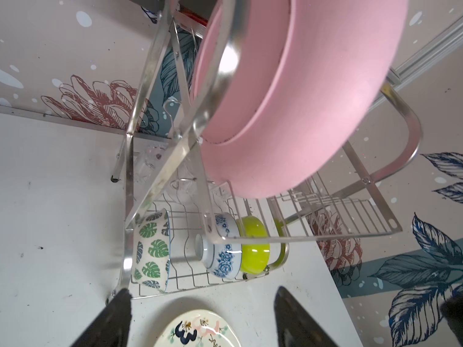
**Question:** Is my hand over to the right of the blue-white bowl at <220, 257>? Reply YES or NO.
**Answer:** NO

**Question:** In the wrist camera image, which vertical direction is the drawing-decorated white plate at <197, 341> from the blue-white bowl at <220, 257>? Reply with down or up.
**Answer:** down

